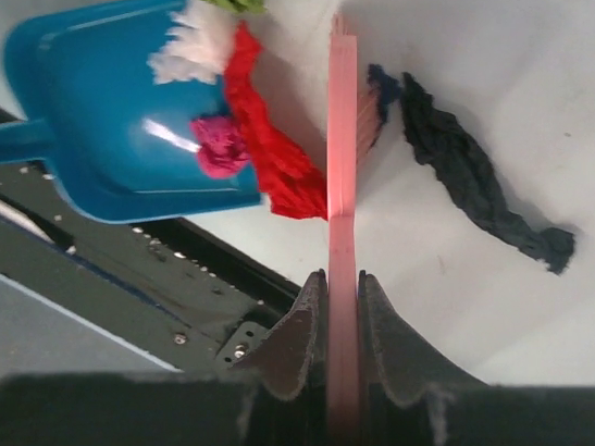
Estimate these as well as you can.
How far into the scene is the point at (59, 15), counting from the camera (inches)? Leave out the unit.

10.0

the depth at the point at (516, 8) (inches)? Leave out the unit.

8.3

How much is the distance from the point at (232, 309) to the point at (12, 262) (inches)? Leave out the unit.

7.0

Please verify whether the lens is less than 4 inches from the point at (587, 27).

no

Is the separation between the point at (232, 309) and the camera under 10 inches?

no

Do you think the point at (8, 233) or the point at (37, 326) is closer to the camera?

point at (8, 233)

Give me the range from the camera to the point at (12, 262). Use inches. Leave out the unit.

15.3

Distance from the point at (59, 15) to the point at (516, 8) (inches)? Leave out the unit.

9.0

